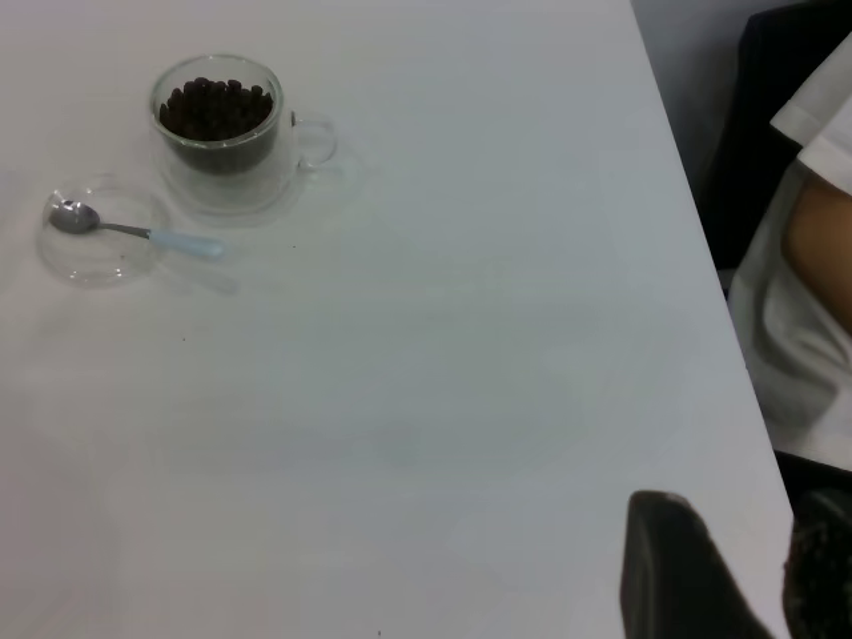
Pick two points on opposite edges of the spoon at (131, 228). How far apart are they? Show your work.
Actual size ≈ 12.0 cm
Edges: (51, 213), (223, 247)
Apparent size = sqrt((223 - 51)^2 + (247 - 213)^2) = 175 px
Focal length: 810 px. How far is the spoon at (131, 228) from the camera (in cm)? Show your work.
Depth = focal length * actual size / apparent size = 810 * 12.0 / 175 = 55.5 cm
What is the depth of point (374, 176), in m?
0.61
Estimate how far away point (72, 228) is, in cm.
56.3
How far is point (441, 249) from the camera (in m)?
0.58
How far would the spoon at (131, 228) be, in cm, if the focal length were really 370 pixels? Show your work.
Depth = focal length * actual size / apparent size = 370 * 12.0 / 175 = 25.4 cm
